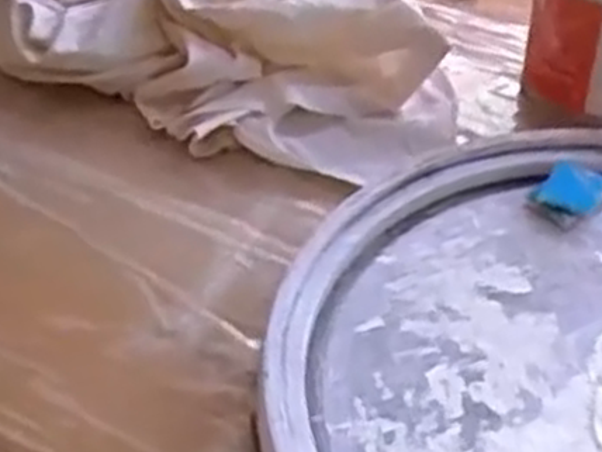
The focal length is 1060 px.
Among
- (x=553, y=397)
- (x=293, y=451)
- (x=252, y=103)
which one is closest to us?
(x=293, y=451)

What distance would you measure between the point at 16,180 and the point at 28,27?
0.10 meters

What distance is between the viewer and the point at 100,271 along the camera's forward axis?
47.9 cm

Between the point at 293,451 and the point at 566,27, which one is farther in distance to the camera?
the point at 566,27

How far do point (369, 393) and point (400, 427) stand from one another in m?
0.02

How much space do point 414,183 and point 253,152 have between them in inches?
3.91

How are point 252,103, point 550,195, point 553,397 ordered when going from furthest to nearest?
point 252,103
point 550,195
point 553,397

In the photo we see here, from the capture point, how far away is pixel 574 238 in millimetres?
471

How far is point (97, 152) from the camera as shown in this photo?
550 mm

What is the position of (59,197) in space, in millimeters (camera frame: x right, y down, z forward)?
(-118, -14, 521)

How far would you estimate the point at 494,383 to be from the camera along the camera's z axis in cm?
40.8

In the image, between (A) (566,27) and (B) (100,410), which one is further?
(A) (566,27)

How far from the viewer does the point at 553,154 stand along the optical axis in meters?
0.50

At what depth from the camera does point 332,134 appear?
1.823 feet

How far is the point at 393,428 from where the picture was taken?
1.282 feet

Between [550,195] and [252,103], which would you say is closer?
[550,195]

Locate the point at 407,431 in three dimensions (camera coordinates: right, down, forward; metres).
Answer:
(0.039, 0.076, 0.390)

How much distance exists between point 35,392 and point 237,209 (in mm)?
142

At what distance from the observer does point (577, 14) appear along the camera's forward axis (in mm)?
545

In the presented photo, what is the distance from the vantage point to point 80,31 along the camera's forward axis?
1.885 feet

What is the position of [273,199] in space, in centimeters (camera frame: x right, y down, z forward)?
(-1.4, -1.3, 52.4)

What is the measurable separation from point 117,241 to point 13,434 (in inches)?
4.49

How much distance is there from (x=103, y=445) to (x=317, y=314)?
9.8 centimetres
